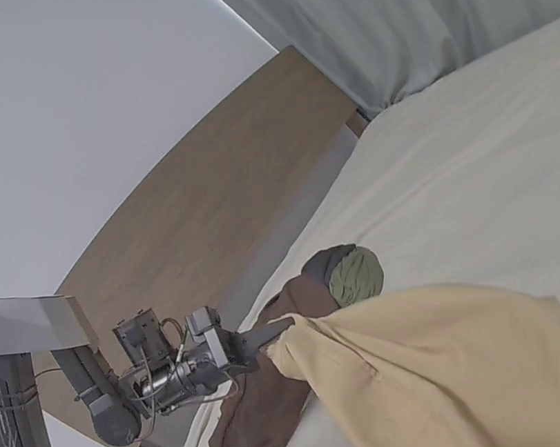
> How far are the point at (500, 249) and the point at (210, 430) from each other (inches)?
Approximately 30.2 in
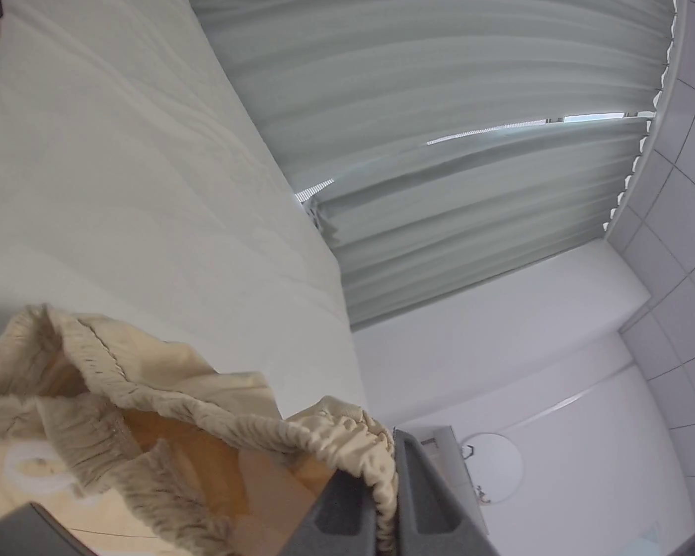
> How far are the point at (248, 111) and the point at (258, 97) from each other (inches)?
Approximately 2.9 in
